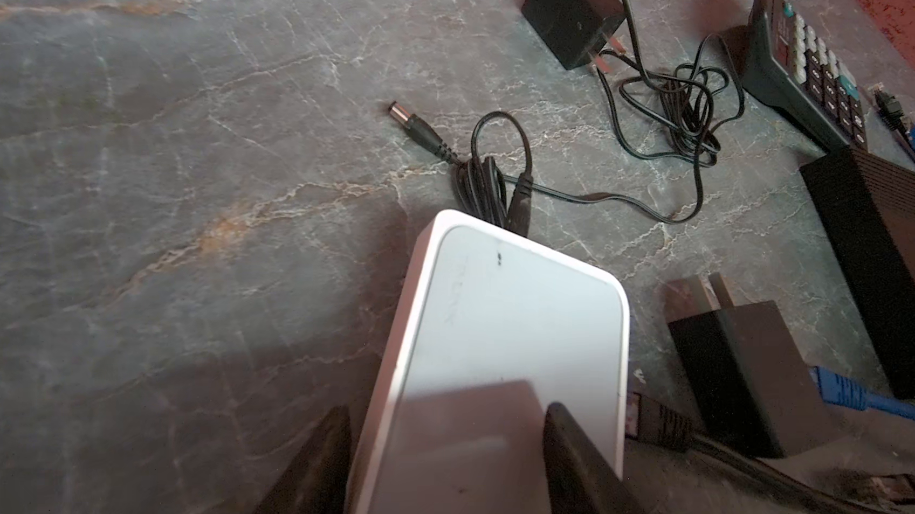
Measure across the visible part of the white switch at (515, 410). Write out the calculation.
Real size: about 7.0 cm
Opposite edges: (379, 371), (624, 443)
Size in the image = sqrt((624 - 379)^2 + (443 - 371)^2) = 255 px
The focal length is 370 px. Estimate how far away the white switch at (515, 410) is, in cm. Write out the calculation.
Distance = focal length * real size / size in the image = 370 * 7.0 / 255 = 10.2 cm
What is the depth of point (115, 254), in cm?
10.9
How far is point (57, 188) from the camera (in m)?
0.112
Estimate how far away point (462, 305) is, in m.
0.096
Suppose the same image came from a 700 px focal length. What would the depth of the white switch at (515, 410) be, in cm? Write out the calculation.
Distance = focal length * real size / size in the image = 700 * 7.0 / 255 = 19.2 cm
